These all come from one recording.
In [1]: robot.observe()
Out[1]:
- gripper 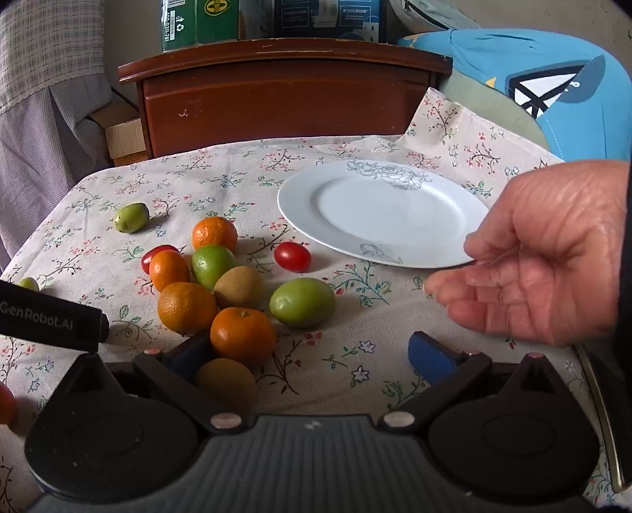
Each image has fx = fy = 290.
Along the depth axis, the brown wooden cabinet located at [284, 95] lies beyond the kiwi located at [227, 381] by 26 centimetres.
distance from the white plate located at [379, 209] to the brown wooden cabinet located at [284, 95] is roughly 23 centimetres
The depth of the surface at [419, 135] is 39 centimetres.
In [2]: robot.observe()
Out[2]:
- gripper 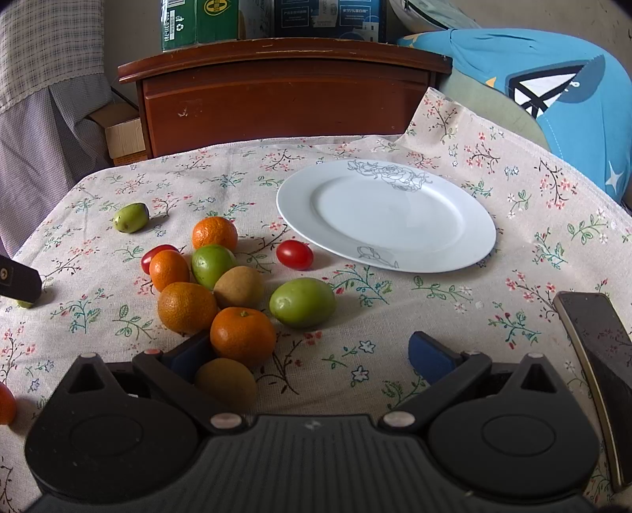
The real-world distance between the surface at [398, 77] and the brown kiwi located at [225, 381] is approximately 44 centimetres.
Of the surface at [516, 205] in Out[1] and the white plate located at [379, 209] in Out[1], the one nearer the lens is the surface at [516, 205] in Out[1].
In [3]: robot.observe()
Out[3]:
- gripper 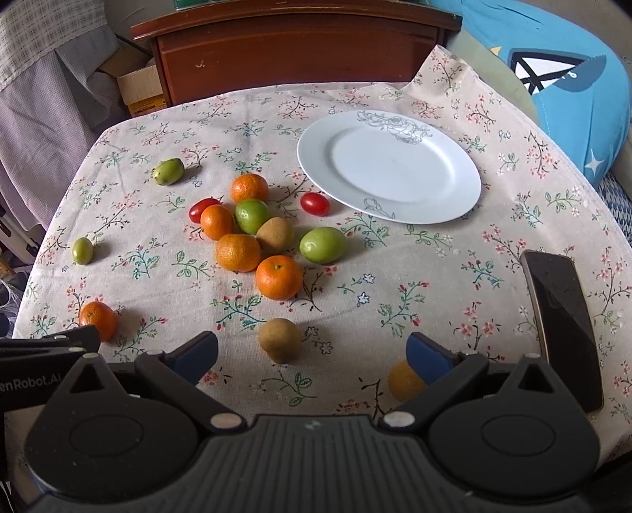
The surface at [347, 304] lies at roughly 21 centimetres from the camera.
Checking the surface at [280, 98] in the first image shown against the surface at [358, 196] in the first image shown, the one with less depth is the surface at [358, 196] in the first image shown.
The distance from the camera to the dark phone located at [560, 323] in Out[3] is 18 centimetres.
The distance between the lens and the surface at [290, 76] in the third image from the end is 34 centimetres.
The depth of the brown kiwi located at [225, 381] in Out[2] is 10 centimetres.
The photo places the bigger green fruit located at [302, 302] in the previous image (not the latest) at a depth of 15 centimetres.
